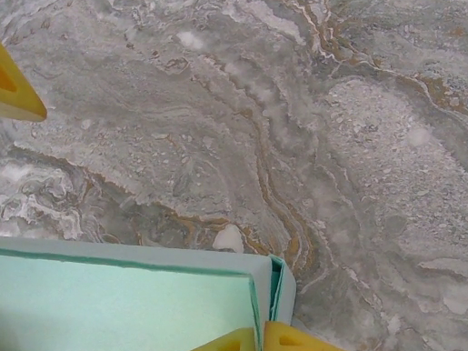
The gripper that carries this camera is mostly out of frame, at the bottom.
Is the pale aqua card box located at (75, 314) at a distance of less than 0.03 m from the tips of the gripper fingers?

No.

